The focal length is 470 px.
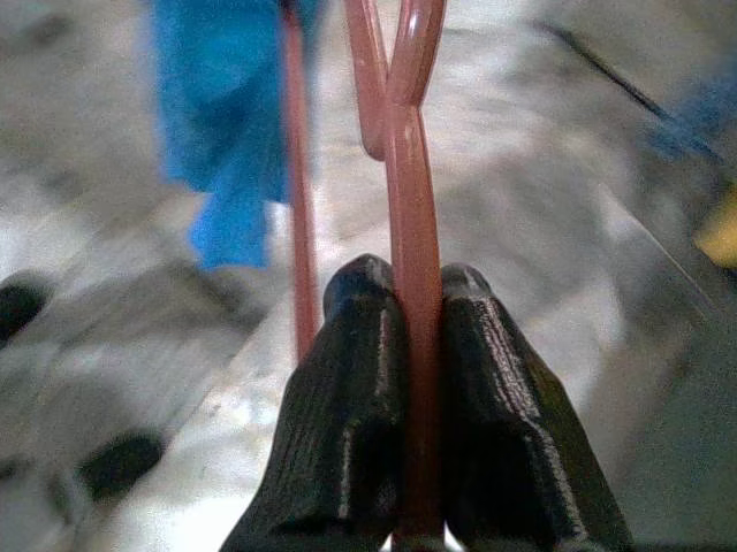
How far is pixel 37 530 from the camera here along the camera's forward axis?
1.112 feet

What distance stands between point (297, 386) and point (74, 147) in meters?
0.930

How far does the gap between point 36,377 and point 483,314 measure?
77.4 cm

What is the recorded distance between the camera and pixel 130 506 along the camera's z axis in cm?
64.3

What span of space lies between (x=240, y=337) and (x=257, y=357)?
4.1 centimetres

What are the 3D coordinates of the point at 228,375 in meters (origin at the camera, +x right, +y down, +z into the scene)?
(-0.213, 0.163, 0.717)

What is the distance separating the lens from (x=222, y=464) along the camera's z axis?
689mm

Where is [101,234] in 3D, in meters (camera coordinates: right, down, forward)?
(-0.420, -0.057, 0.737)

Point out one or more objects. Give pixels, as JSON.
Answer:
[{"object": "pink hanger", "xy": [409, 207]}]

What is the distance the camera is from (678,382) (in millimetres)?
828

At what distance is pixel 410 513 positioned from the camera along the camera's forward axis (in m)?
0.066

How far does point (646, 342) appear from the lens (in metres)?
0.900

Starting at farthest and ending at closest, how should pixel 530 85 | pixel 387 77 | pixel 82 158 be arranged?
1. pixel 530 85
2. pixel 82 158
3. pixel 387 77

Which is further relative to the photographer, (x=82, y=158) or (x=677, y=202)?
(x=677, y=202)

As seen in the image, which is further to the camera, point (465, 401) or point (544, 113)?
point (544, 113)

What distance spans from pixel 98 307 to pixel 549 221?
0.807 meters

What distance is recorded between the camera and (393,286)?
0.077m

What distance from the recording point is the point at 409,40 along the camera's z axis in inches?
3.25
